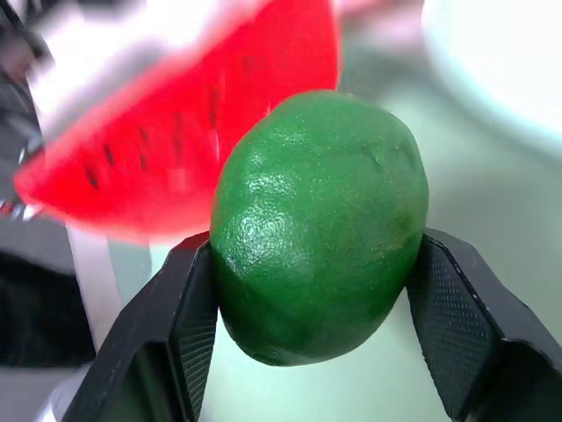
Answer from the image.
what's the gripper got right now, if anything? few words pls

a round, shiny green fruit

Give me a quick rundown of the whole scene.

Two black gripper fingers are around a shiny green round object, above a pale green surface. Behind it, out of focus, are a red watermelon slice with dark seeds at upper left and a white rounded object at upper right. There's a dark blurry area along the left edge.

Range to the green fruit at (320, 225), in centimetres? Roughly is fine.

7 centimeters.

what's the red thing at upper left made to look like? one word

watermelon

